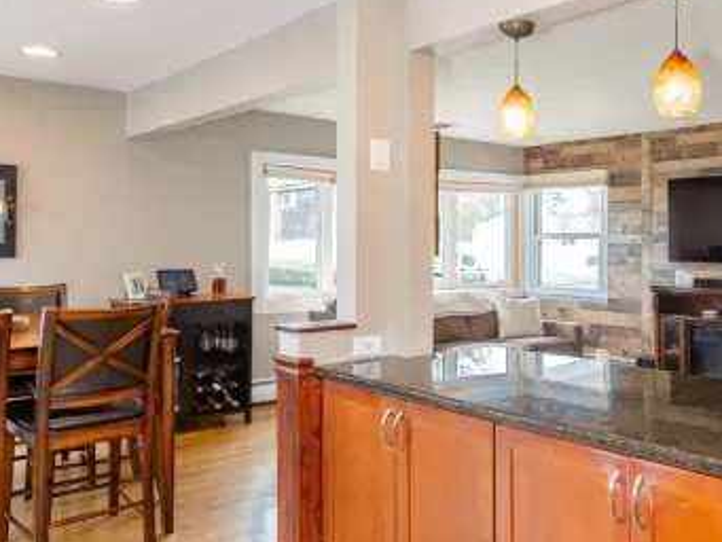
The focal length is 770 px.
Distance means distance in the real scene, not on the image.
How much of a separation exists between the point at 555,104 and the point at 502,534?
432cm

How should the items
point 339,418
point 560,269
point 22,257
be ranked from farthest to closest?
point 560,269
point 22,257
point 339,418

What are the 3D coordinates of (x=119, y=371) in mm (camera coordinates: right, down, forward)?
(-917, 387, 3143)

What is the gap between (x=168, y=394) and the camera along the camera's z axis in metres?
3.37

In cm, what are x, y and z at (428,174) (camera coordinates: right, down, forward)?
(28, -39, 305)

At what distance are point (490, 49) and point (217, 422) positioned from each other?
3.06 m

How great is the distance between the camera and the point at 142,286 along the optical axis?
5344 millimetres

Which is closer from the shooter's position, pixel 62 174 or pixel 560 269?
pixel 62 174

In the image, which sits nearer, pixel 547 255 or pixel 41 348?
pixel 41 348

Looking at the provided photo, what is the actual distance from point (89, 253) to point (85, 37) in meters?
1.75

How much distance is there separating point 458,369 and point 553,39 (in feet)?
7.33

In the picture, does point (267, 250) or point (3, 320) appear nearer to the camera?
point (3, 320)

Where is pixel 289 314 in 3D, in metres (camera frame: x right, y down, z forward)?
(-0.53, 0.33, 6.15)

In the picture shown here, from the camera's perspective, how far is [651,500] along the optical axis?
1.51m

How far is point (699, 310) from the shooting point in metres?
6.01

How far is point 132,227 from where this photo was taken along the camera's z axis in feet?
18.4

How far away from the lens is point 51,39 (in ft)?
13.9

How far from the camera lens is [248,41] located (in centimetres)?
412

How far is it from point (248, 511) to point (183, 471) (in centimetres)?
80

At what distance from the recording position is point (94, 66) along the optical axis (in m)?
4.82

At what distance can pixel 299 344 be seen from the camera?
2642mm

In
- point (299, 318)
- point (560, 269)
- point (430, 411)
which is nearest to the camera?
point (430, 411)

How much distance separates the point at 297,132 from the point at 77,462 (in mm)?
3028
